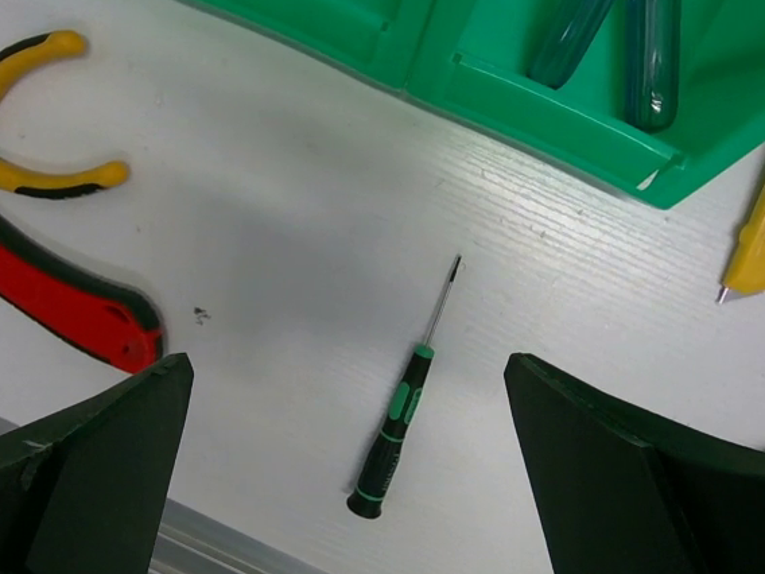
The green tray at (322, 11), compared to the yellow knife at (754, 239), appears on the left side in the image.
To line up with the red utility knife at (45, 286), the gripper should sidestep left.
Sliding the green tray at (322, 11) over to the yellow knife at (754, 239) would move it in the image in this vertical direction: down.
